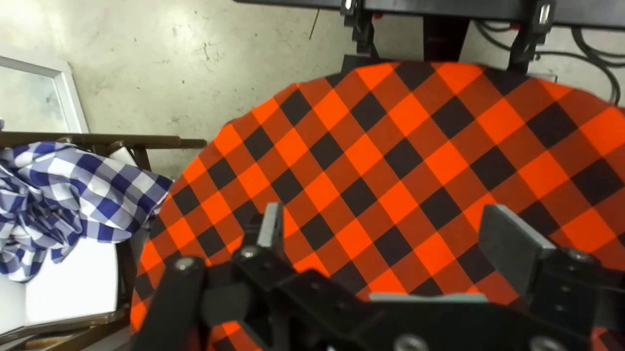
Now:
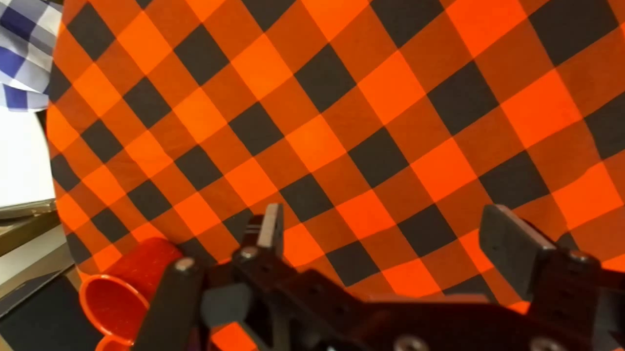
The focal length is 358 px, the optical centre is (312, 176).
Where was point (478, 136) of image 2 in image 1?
[412, 267]
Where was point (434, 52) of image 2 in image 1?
[382, 221]
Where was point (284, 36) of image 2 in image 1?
[303, 209]
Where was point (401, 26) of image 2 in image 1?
[364, 207]
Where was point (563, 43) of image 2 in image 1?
[446, 218]
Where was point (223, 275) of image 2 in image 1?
on the gripper
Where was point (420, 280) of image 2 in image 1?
out of view
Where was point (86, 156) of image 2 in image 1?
hidden
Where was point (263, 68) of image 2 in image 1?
[290, 226]
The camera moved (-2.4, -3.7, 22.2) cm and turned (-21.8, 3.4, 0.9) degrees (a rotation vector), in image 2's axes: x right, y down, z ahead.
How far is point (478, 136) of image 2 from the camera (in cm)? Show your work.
Same point in image 1: (412, 267)
Lens distortion: small
With the camera's turn undone = (412, 267) rotated by (21.8, -3.4, -0.9) degrees = (388, 127)
Shift in x = 388 - 478 = -90 px
Pixels from centre = 388 - 312 = 76 px
Depth = (focal length * move right - pixels from centre * move ahead) / shift = (358 * (-2.4) - 76 * 22.2) / (-90) = (-859.2 - 1687.2) / (-90) = -2546.4 / (-90) = 28.3 cm
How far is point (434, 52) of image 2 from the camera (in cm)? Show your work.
Same point in image 1: (382, 221)
Lens distortion: small
With the camera's turn undone = (382, 221) rotated by (21.8, -3.4, -0.9) degrees = (361, 82)
Shift in x = 361 - 434 = -73 px
Pixels from centre = 361 - 312 = 49 px
Depth = (focal length * move right - pixels from centre * move ahead) / shift = (358 * (-2.4) - 49 * 22.2) / (-73) = (-859.2 - 1087.8) / (-73) = -1947 / (-73) = 26.7 cm
